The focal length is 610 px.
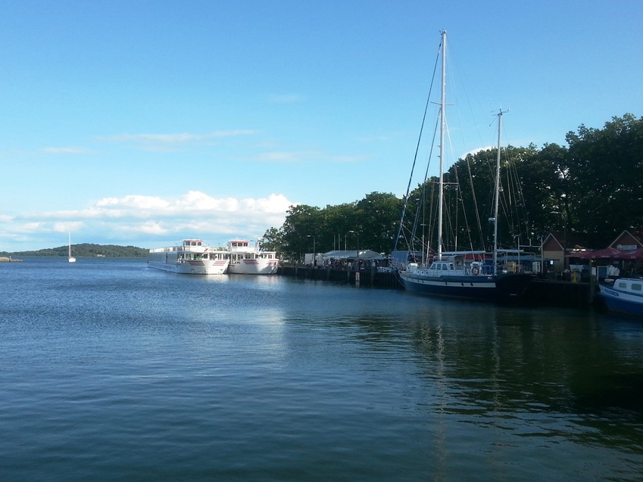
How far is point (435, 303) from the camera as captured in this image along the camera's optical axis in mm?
53778

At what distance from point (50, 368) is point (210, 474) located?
39.9 ft

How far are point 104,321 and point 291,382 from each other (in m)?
20.2

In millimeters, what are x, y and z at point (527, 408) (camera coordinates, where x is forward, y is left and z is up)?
(16628, -5539, -4525)

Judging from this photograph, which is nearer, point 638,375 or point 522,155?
point 638,375

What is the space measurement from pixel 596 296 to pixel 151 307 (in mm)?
34687

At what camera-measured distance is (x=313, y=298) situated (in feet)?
193

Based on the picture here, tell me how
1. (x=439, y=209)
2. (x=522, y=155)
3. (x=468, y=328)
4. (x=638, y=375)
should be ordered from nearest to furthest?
(x=638, y=375) < (x=468, y=328) < (x=439, y=209) < (x=522, y=155)

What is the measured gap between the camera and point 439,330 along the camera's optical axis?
110 feet

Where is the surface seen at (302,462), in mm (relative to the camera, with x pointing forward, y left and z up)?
(12042, 375, -4359)

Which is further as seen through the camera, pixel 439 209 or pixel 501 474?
pixel 439 209

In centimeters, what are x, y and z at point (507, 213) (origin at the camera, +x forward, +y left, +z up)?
(7541, -2275, 344)

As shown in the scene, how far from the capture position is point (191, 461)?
12.0 m

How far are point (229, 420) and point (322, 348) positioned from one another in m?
11.9

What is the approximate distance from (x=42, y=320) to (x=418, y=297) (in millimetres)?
36026

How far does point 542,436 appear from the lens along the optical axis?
14.1 meters

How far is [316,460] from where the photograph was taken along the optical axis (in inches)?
479

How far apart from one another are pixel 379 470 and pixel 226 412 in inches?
204

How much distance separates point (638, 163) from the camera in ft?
186

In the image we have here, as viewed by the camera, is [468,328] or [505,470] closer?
[505,470]

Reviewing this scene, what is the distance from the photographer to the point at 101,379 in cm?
1938

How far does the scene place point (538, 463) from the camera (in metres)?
12.3

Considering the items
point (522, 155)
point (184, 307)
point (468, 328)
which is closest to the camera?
point (468, 328)
